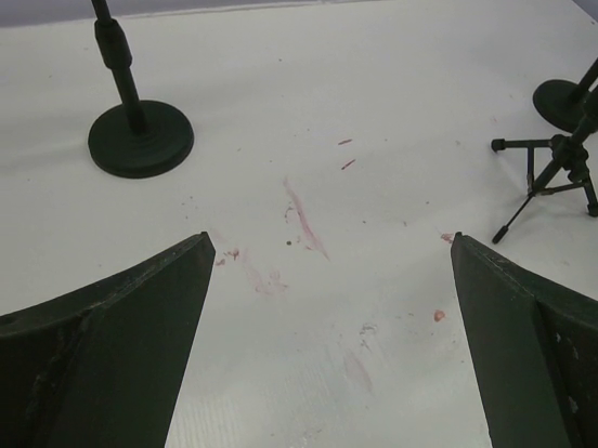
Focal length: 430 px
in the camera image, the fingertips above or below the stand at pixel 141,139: below
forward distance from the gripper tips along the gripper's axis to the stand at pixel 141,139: 0.265 m
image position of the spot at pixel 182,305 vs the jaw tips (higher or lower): lower
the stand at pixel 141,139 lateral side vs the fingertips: left
